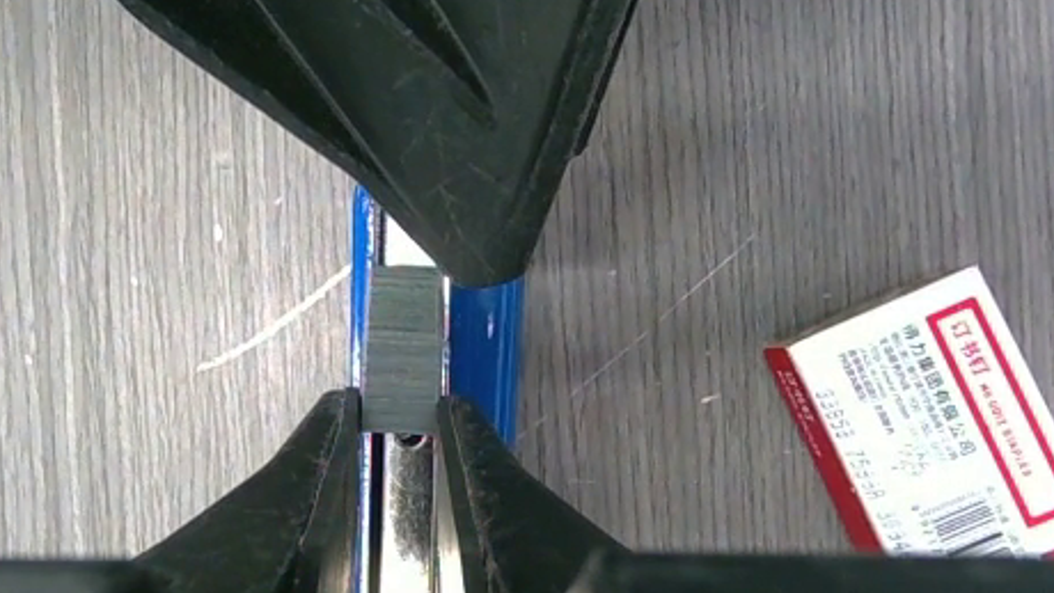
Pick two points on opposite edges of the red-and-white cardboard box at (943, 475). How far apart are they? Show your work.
Physical span ≈ 4.1 cm
Edge pixels: (843, 524), (1053, 422)
Span in the image = √((1053 - 843)² + (524 - 422)²) = 233 px
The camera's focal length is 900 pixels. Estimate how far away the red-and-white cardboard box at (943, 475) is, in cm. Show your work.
Distance = focal length × physical span / span in the image = 900 × 4.1 / 233 = 15.8 cm
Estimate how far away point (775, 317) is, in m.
0.185
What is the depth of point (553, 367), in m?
0.193
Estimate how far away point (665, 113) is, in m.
0.188
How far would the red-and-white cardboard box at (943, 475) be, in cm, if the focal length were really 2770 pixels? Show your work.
Distance = focal length × physical span / span in the image = 2770 × 4.1 / 233 = 48.7 cm
